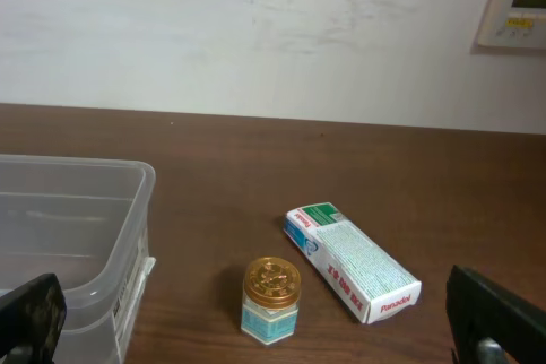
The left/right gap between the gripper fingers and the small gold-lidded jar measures 2 cm to the right.
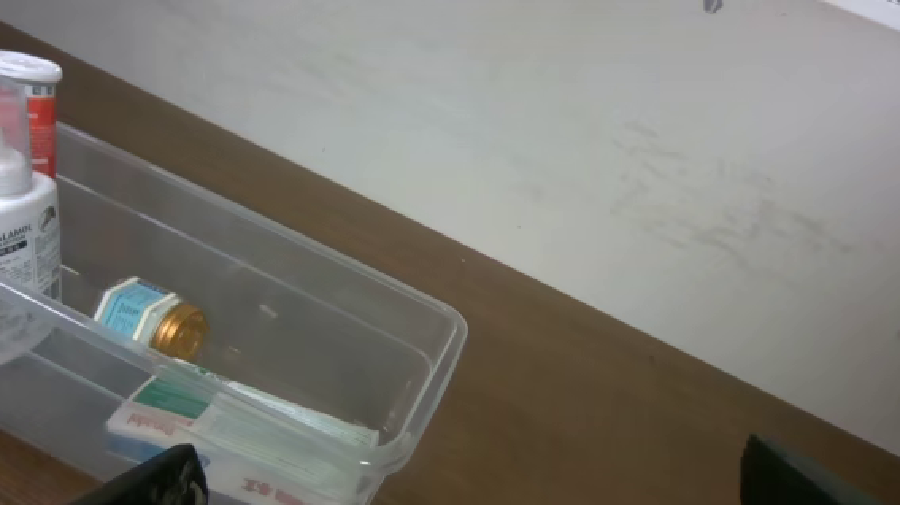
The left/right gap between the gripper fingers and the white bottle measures 21 cm to the left.
